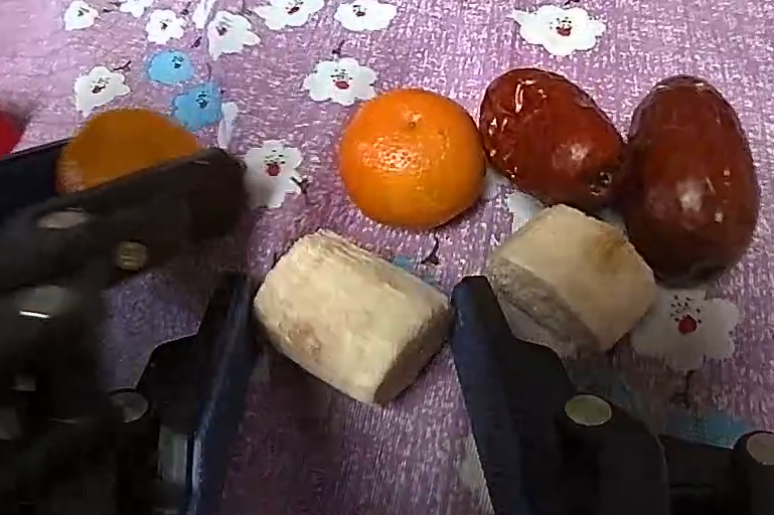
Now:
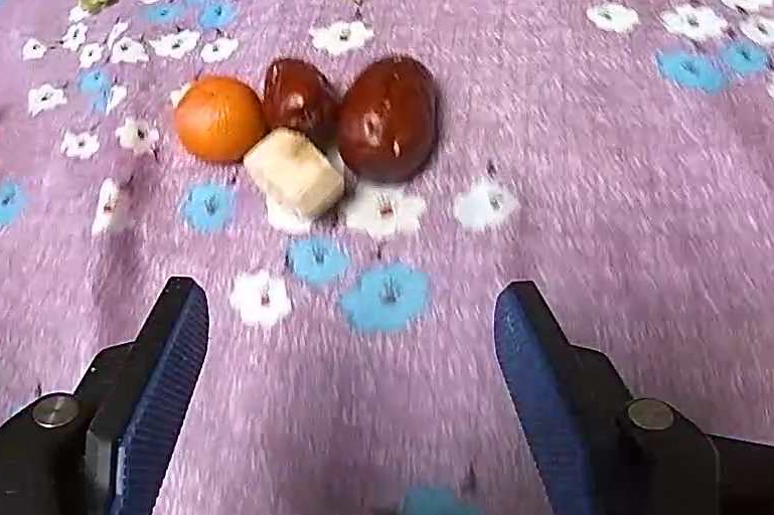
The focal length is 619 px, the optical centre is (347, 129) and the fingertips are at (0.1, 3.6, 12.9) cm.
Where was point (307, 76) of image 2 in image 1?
[582, 116]
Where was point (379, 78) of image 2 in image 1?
[688, 126]
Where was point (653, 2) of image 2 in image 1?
out of view
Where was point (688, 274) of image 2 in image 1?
out of view
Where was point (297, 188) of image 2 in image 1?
[606, 316]
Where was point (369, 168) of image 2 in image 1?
[669, 259]
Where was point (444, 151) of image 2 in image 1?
[756, 230]
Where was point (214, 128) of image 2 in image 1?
[424, 181]
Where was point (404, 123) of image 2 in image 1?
[742, 200]
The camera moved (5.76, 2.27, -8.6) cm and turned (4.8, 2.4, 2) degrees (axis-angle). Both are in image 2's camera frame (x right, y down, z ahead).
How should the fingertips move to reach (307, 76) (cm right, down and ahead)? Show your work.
In image 1: (582, 116)
Lens distortion: small
With the camera's turn undone = (582, 116) rotated by (-4.8, -2.4, -2) degrees = (553, 160)
Disparity in x = 553 - 307 = 246 px
Pixels from centre = 553 - 347 = 206 px
Depth = (focal length * move right - pixels from centre * move ahead) / disparity = (619 * 5.76 - 206 * (-8.6)) / 246 = (3565.44 - (-1771.6)) / 246 = 5337.04 / 246 = 21.7 cm
Right of the camera = (x - centre x) * depth / focal length = (307 - 347) * 21.7 / 619 = -1.4 cm
Down from the camera = (y - centre y) * depth / focal length = (76 - 129) * 21.7 / 619 = -1.9 cm
From the fingertips = (right, down, depth) - fingertips = (-1.4, -1.9, 21.7) - (0.1, 3.6, 12.9) = (-1.5, -5.5, 8.8) cm
If I closed now, would that point be between the fingertips? no
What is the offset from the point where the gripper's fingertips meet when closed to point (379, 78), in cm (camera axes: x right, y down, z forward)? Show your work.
In image 1: (688, 126)
Lens distortion: too large to triangulate
Depth by eye ~ 20.6 cm
Right of the camera = (x - centre x) * depth / focal length = (379 - 347) * 20.6 / 619 = 1.1 cm
Down from the camera = (y - centre y) * depth / focal length = (78 - 129) * 20.6 / 619 = -1.7 cm
From the fingertips = (right, down, depth) - fingertips = (1.1, -1.7, 20.6) - (0.1, 3.6, 12.9) = (1.0, -5.3, 7.7) cm
If I closed now, would that point be between the fingertips? no
